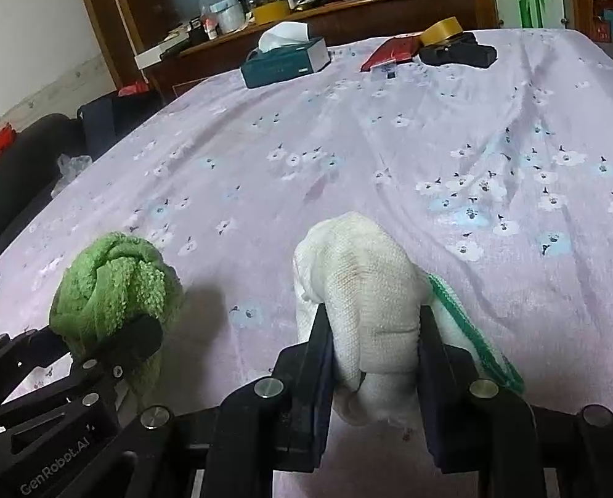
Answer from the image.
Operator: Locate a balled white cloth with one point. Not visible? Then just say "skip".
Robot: (x=365, y=284)
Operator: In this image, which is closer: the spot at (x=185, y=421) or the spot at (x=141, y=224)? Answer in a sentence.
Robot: The spot at (x=185, y=421) is in front.
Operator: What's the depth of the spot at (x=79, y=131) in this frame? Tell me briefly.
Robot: Depth: 1249 millimeters.
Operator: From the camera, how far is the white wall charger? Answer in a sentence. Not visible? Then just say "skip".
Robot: skip
